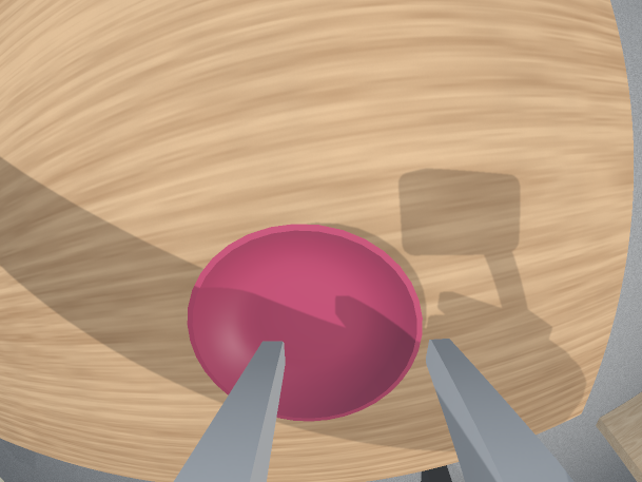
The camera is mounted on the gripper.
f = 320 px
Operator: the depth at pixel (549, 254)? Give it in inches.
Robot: 6.7 in
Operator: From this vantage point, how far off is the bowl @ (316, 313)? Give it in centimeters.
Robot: 17.5 cm
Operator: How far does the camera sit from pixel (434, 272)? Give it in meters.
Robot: 0.173 m
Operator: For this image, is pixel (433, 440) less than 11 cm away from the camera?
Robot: No
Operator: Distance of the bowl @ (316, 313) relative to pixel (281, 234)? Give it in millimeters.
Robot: 55 mm
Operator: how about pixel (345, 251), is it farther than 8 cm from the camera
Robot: Yes
